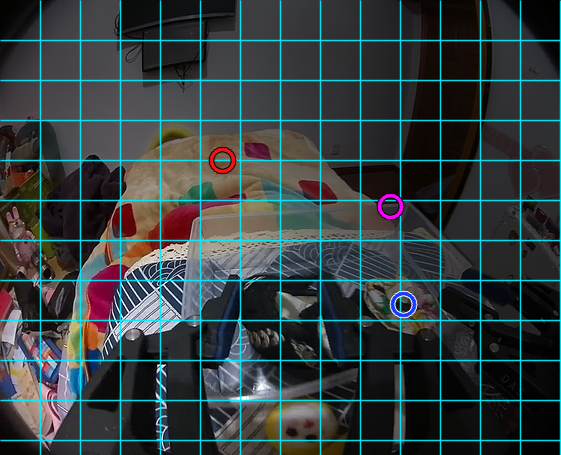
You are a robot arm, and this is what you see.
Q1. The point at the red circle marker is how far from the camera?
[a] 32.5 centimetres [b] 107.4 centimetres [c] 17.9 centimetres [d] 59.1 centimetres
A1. [d]

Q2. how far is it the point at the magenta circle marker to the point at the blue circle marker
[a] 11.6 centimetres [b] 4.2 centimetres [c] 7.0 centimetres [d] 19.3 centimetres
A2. [a]

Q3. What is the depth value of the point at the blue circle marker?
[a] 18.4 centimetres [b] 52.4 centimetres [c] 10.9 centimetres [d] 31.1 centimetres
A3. [a]

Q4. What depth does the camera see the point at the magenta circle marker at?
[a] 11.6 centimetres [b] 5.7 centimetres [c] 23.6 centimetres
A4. [c]

